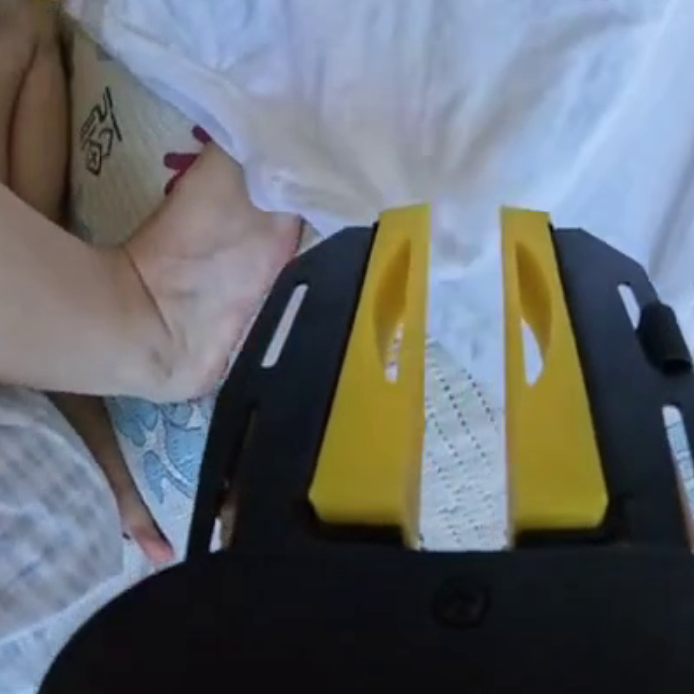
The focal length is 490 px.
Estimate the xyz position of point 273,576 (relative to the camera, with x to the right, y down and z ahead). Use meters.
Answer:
(-0.010, 0.028, 0.058)

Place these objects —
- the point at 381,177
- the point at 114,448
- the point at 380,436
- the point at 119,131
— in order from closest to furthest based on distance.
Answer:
1. the point at 380,436
2. the point at 381,177
3. the point at 119,131
4. the point at 114,448

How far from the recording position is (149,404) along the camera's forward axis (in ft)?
1.26

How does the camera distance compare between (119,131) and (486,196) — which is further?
(119,131)

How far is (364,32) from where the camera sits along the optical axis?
8.20 inches

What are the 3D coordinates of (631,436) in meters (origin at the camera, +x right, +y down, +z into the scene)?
(0.040, 0.015, 0.064)

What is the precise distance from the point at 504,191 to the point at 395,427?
0.15 m

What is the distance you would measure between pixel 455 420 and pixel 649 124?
6.13 inches

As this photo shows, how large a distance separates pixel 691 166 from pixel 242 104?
240 mm

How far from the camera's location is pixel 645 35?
13.9 centimetres

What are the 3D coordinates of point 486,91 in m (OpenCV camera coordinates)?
(0.057, -0.107, 0.182)

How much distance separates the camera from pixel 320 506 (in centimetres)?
6.9

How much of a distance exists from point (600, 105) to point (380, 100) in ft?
0.34

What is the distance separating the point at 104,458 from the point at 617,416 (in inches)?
17.14

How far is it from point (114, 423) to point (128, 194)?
0.19 m

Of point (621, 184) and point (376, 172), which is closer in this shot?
point (621, 184)

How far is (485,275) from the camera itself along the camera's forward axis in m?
0.20

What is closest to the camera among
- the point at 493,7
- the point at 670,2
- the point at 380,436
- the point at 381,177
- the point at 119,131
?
the point at 380,436

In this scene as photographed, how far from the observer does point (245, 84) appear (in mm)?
260

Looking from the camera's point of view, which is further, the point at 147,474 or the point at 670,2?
the point at 147,474

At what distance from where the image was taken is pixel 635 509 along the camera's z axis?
5.7cm

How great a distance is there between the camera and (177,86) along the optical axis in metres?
0.30

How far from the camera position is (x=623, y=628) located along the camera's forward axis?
0.04 metres
